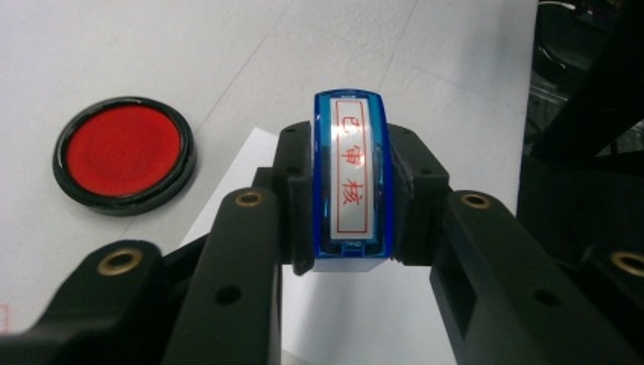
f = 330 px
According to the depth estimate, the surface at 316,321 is 6.3 in from the camera.
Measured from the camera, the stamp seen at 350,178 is 3.7 in away.
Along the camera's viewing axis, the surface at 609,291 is 2.3 in out.
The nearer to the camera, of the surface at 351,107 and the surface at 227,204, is the surface at 227,204.
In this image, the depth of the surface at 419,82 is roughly 9.5 in.
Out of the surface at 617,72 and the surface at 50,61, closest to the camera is the surface at 50,61.
